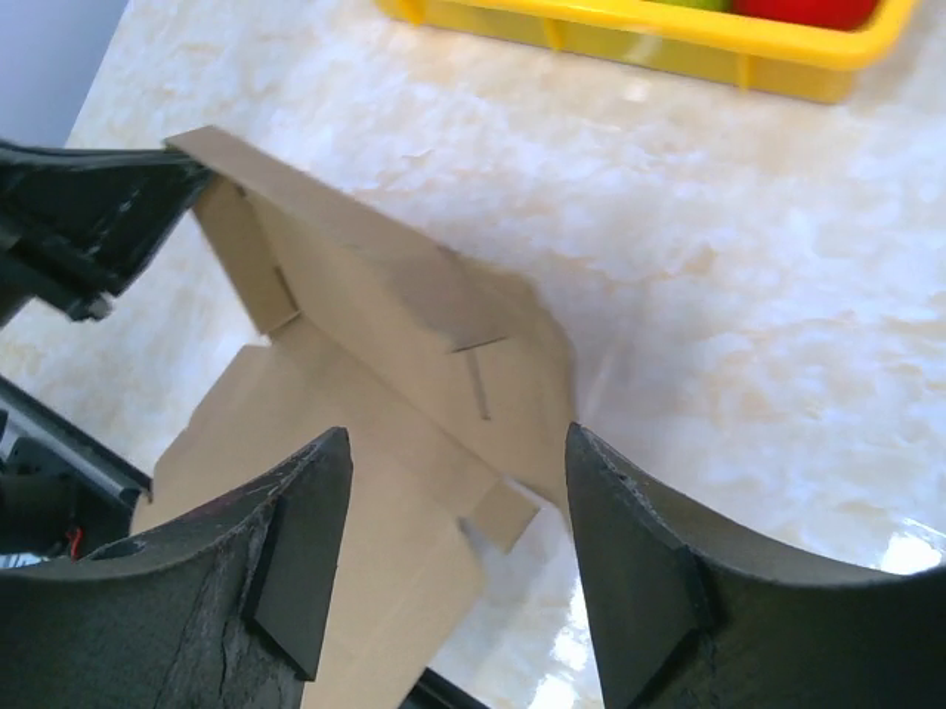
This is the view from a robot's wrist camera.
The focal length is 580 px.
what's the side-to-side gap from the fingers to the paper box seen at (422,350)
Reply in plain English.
The left/right displacement of the paper box seen at (422,350) relative to the tool tip is 0.8 inches to the left.
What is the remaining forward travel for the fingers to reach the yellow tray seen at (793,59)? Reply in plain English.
The axial distance from the jaws to the yellow tray seen at (793,59) is 8.1 inches.
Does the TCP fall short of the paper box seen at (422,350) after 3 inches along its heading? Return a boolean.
true
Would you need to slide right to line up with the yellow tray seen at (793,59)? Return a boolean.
true
